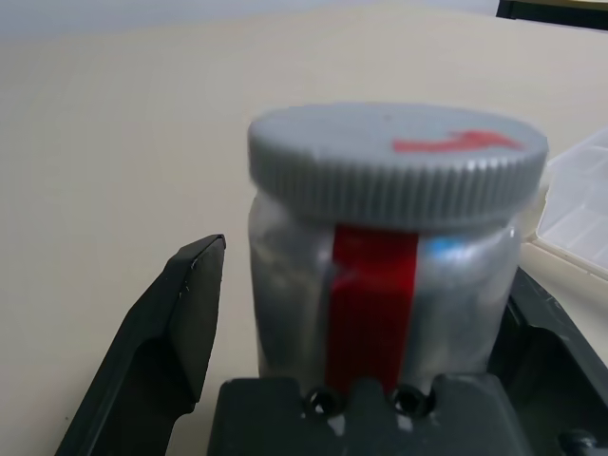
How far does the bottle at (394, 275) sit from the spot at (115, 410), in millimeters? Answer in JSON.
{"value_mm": 56}
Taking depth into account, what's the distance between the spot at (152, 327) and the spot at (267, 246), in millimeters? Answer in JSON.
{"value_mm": 30}
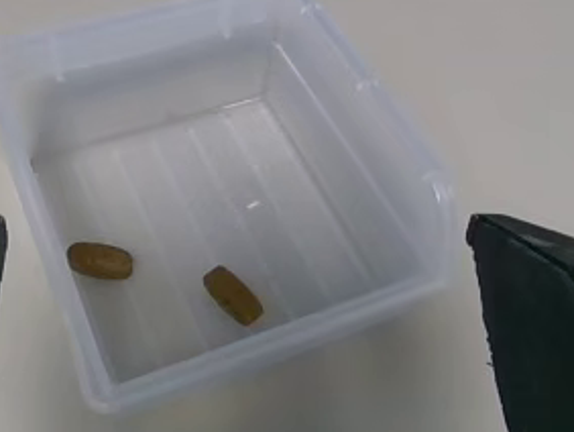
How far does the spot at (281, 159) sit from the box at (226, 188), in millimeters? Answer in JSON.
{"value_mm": 24}
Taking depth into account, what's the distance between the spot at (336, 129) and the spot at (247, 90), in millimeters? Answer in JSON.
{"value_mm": 40}
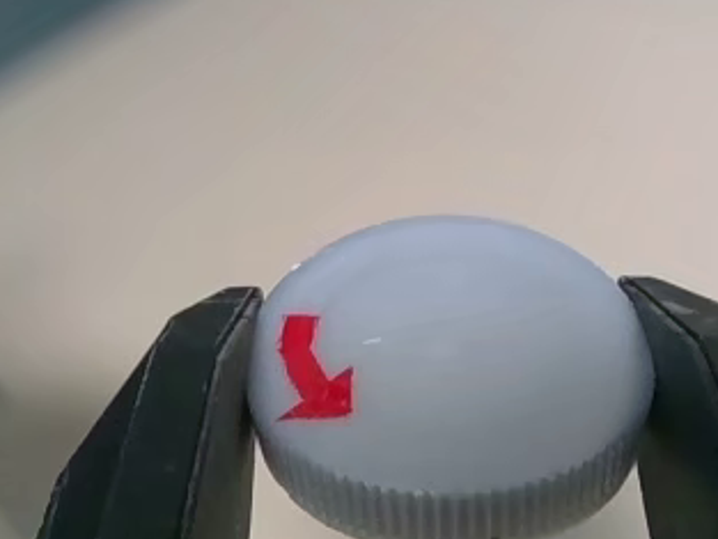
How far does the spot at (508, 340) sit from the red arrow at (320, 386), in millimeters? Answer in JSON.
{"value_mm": 24}
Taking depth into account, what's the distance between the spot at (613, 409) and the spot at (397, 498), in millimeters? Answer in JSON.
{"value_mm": 27}
